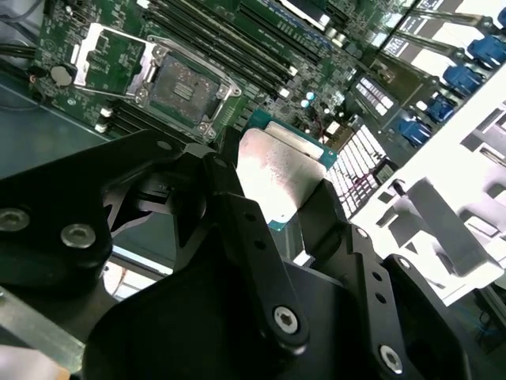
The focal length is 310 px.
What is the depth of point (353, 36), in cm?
29.1
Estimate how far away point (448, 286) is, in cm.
50.0
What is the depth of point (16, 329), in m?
0.061
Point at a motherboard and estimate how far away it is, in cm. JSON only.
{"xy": [188, 67], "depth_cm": 31.0}
